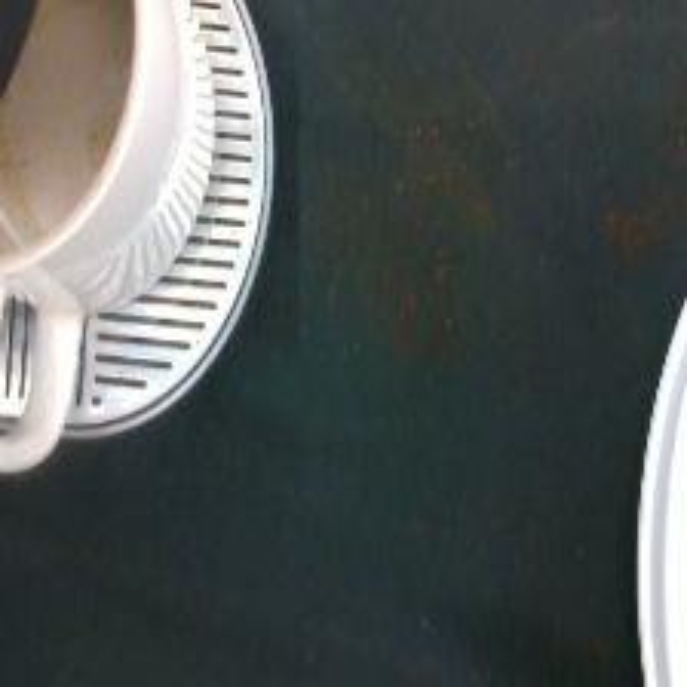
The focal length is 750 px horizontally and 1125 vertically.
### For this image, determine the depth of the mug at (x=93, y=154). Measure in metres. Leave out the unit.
0.296

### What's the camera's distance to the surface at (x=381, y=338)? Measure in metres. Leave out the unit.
0.326

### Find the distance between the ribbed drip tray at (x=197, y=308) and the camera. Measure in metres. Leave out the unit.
0.302

